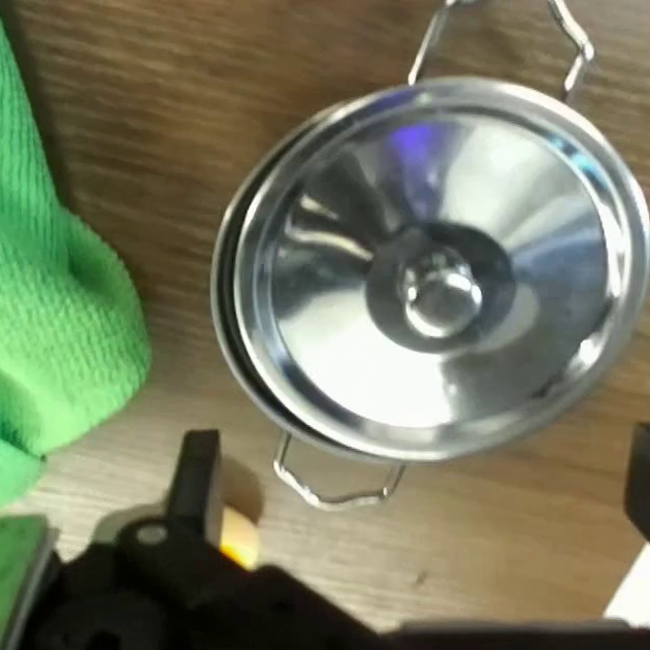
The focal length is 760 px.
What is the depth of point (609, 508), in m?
0.249
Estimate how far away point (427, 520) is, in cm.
25.4
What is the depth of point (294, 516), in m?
0.254
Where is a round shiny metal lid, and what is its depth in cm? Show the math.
Location: (440, 271)
Edge pixels: (390, 90), (494, 445)
Size in pixels = √((494 - 390)² + (445 - 90)²) = 370 px
Real size ≈ 9.7 cm
Distance from the camera = focal length · real size / size in pixels = 760 · 9.7 / 370 = 19.9 cm
